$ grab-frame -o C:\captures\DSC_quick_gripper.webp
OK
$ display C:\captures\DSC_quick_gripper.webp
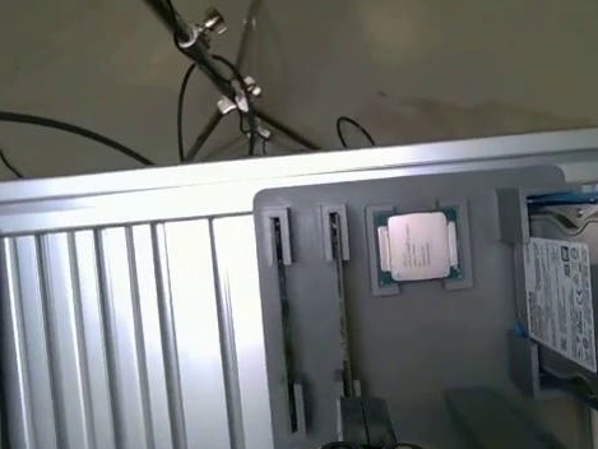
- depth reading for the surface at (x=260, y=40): 1.206 m
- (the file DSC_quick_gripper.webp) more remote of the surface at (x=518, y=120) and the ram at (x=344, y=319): the surface at (x=518, y=120)
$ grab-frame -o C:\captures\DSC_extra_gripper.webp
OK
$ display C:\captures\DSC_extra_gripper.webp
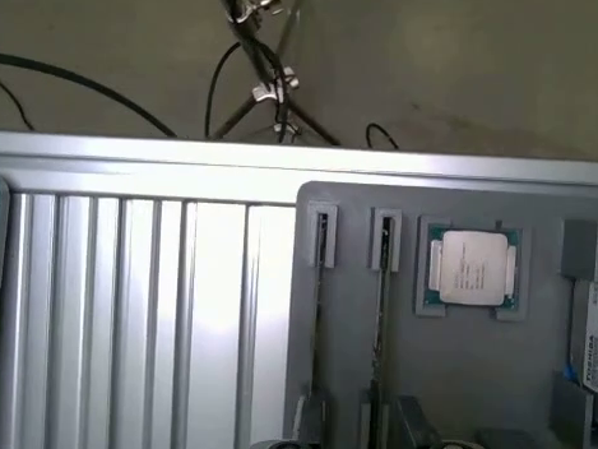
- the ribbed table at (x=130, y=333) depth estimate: 0.316 m
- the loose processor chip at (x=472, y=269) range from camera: 0.284 m
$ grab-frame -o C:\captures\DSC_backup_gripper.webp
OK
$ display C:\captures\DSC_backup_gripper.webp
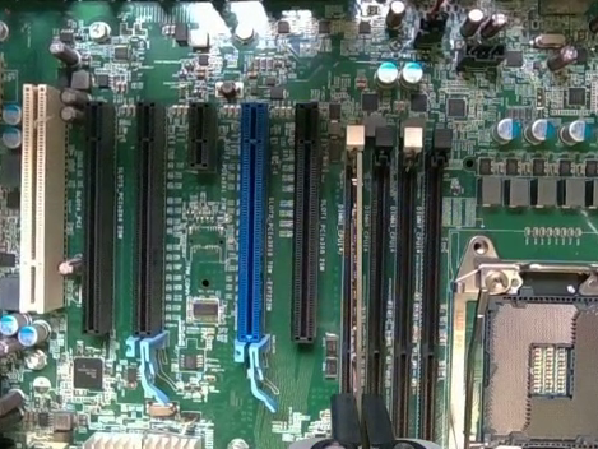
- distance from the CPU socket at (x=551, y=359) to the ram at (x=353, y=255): 0.086 m
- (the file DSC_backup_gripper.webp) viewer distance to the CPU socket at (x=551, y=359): 0.189 m
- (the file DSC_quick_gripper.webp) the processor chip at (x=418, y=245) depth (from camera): 0.316 m
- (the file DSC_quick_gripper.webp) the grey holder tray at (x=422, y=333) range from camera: 0.330 m
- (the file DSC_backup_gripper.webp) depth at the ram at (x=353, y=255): 0.194 m
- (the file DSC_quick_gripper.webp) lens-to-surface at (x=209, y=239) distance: 0.344 m
